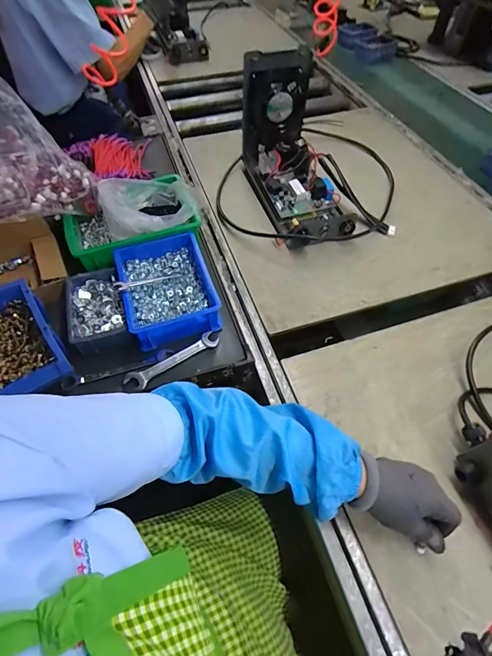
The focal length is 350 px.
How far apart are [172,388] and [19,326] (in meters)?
0.357

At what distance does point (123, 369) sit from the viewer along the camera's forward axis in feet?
1.829

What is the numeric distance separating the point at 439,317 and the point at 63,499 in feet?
2.057

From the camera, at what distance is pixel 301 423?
410 millimetres

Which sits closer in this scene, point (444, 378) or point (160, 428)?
point (160, 428)

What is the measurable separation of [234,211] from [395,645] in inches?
30.57

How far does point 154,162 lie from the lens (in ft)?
2.946

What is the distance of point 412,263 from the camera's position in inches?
28.05

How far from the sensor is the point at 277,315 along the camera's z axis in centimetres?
63.5

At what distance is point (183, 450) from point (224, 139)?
0.897 m

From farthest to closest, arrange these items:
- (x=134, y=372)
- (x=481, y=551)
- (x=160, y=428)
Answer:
(x=134, y=372) → (x=481, y=551) → (x=160, y=428)

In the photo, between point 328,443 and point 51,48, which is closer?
point 328,443

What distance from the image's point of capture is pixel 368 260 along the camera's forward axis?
708 millimetres

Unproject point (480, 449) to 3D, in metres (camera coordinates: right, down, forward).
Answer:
(0.301, 0.156, 0.448)

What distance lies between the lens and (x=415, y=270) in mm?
705

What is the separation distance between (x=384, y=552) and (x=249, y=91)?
0.876 metres

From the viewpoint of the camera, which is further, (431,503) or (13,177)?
(13,177)

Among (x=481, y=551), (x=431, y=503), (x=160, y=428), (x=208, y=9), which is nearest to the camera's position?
(x=160, y=428)

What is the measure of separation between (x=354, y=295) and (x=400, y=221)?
25.8cm

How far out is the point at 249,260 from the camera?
733mm

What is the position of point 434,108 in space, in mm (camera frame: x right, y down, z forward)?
(626, -732, 1161)

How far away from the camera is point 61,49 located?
1328 millimetres

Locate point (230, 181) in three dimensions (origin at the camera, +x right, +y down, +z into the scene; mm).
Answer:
(-39, -368, 876)
